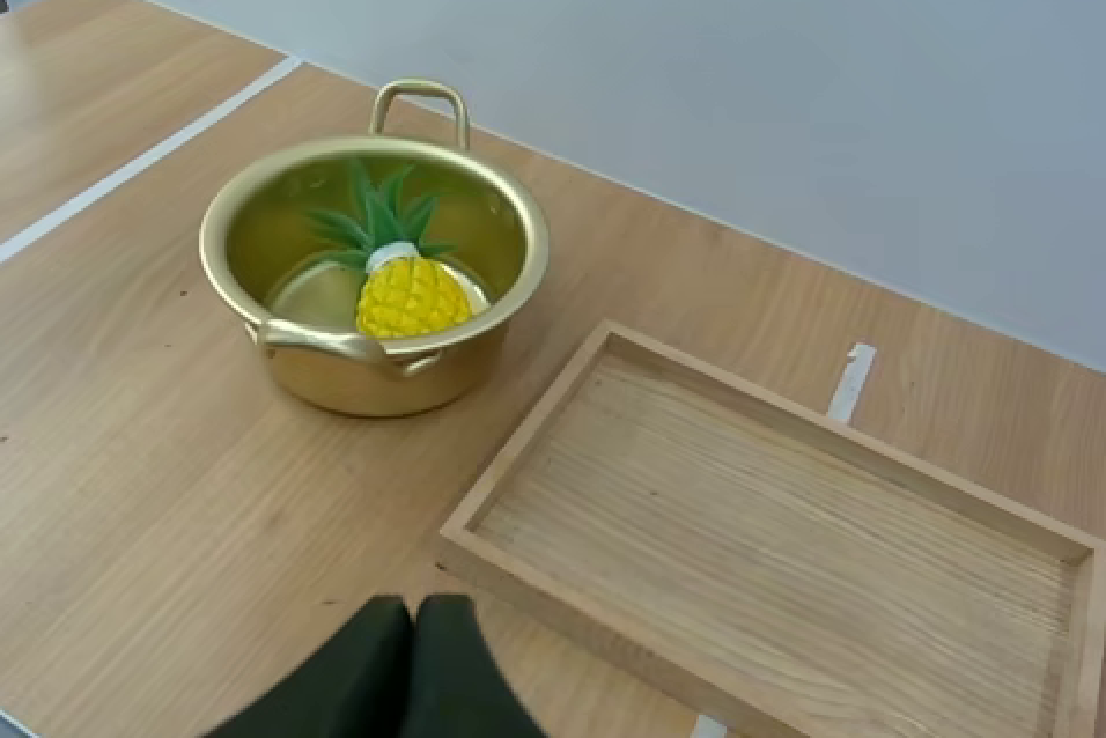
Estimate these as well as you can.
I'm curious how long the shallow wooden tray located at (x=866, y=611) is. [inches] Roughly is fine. 10
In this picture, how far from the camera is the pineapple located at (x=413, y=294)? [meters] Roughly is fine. 0.43
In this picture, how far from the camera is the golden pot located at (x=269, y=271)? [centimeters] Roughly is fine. 48
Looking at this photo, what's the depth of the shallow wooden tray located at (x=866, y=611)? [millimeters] 384
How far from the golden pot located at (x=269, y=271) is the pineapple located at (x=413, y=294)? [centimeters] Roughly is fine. 10
